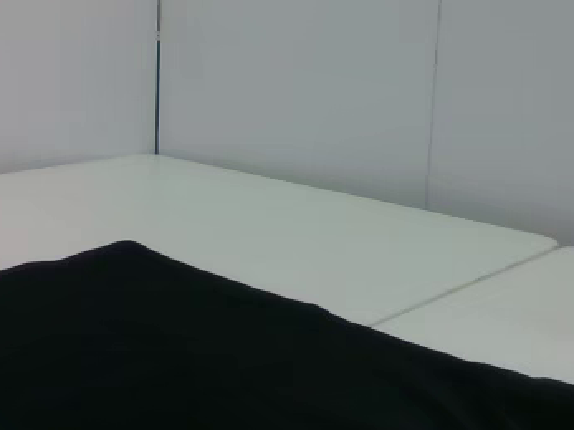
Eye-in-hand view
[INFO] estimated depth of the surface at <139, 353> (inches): 25
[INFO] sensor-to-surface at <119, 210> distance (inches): 40
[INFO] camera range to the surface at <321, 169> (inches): 47
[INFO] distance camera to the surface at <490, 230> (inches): 40
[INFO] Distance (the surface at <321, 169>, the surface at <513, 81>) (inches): 10
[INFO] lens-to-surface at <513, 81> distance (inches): 41
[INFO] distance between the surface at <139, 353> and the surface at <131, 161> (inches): 25
